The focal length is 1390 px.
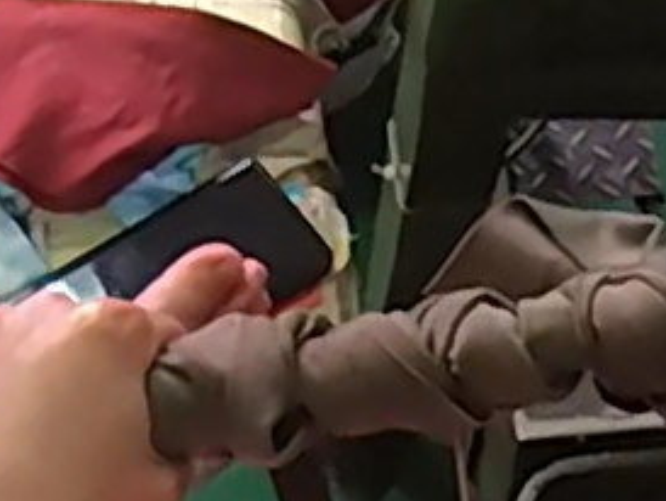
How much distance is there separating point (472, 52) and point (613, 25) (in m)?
0.08

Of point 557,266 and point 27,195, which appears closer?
point 557,266

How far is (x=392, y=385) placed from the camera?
1.343 ft

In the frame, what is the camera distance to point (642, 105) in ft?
2.92

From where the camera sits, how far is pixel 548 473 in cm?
61.1

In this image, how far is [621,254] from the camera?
0.44m

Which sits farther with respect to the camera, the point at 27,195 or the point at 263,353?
the point at 27,195

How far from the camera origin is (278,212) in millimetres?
695

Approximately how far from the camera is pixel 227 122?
2.326ft

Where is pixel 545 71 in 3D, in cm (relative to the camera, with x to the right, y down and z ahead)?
(12.7, -10.6, 82.6)

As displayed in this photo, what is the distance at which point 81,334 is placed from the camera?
1.285 ft

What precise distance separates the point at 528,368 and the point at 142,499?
118 millimetres

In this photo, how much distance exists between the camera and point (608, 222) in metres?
0.45

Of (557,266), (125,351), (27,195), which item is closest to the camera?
(125,351)

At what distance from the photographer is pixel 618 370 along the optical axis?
0.42m

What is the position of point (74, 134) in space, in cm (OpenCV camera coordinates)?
(-12.5, -5.6, 67.0)

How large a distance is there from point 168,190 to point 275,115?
0.240 ft

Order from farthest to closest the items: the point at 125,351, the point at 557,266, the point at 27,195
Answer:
the point at 27,195, the point at 557,266, the point at 125,351

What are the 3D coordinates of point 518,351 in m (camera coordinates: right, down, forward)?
(0.055, 0.029, 0.414)

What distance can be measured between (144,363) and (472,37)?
44.0 centimetres

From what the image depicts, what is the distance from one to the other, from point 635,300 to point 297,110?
1.138ft

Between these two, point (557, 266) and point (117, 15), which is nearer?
point (557, 266)
